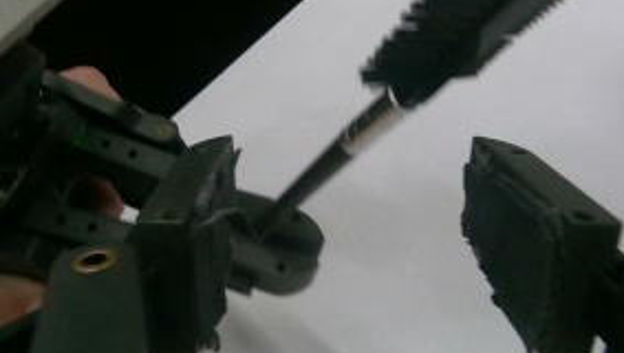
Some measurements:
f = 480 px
Question: Is the distance from the camera to pixel 9,67 greater than the distance to pixel 585,347? Reply YES or NO.
Answer: YES

Question: which one is more distant pixel 479,296 or pixel 285,153
Answer: Pixel 285,153

Question: Guess how far pixel 102,56 is from the lens.
Answer: 39.6 in

Question: Depth reading at pixel 164,190?
Answer: 3.3 in

